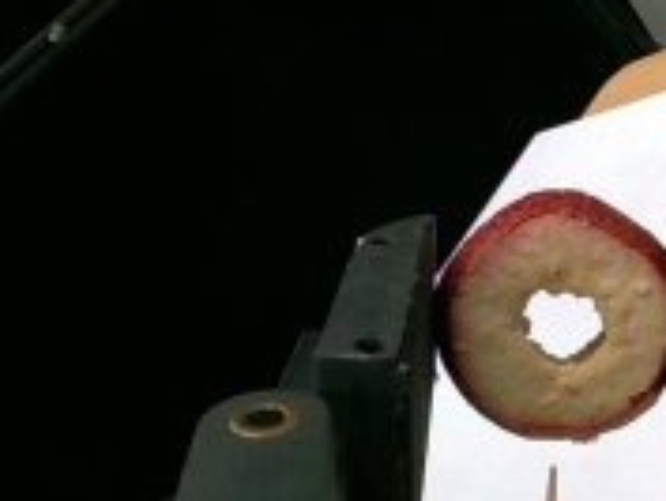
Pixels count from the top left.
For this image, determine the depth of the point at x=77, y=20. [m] Close to 1.184 m.
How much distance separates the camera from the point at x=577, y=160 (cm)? Around 52.2 cm.
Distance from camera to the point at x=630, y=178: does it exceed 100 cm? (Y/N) N.
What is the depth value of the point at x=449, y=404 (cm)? The depth is 43.1 cm.
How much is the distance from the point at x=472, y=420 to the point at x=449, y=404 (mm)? ~30 mm
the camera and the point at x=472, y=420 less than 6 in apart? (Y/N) N.
